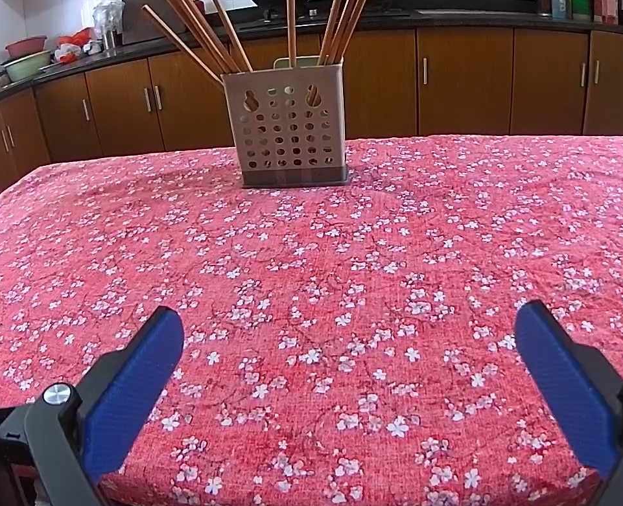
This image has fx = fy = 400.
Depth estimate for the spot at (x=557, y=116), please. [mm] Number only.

1448

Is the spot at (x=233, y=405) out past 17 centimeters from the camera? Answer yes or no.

yes

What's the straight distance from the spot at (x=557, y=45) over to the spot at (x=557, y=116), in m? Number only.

0.326

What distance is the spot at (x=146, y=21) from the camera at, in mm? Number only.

1821

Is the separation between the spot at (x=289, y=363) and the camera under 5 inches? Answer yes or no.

no

